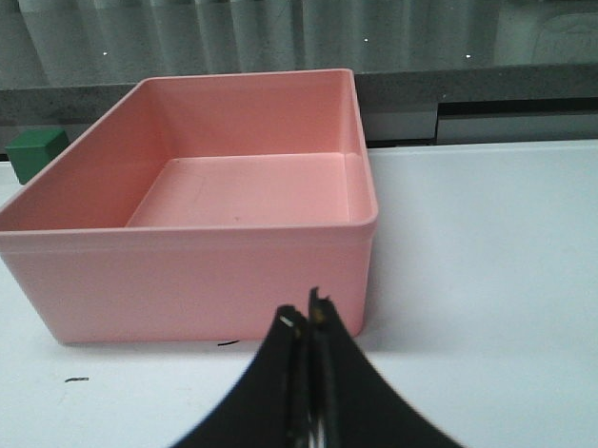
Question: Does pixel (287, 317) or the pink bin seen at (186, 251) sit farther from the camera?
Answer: pink bin seen at (186, 251)

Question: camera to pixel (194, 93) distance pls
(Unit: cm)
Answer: 54.2

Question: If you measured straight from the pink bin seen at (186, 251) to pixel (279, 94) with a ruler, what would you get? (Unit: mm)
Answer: 310

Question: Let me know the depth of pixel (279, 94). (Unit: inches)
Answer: 21.1

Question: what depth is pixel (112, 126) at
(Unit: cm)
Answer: 44.7

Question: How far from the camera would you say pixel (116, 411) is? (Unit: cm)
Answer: 29.1

